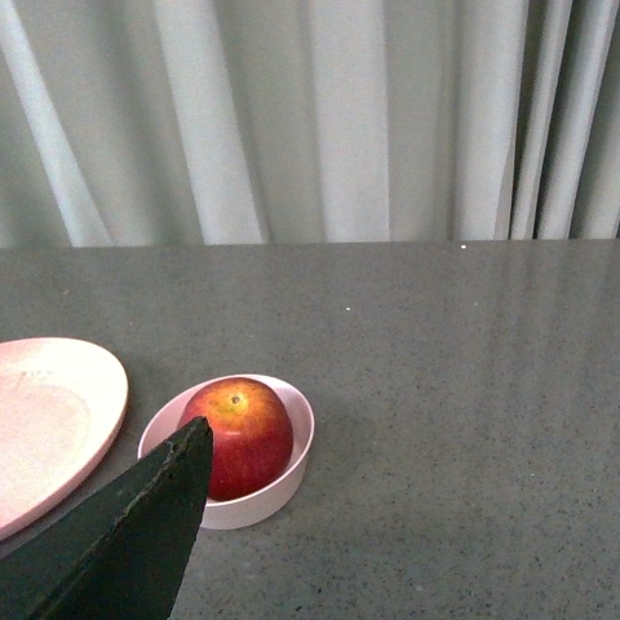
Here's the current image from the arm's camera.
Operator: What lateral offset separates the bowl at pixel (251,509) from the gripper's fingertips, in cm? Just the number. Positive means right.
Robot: -9.4
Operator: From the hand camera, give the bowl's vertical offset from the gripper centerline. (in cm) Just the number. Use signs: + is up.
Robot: -20.6
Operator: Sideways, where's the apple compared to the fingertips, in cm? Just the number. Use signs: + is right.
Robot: -9.8
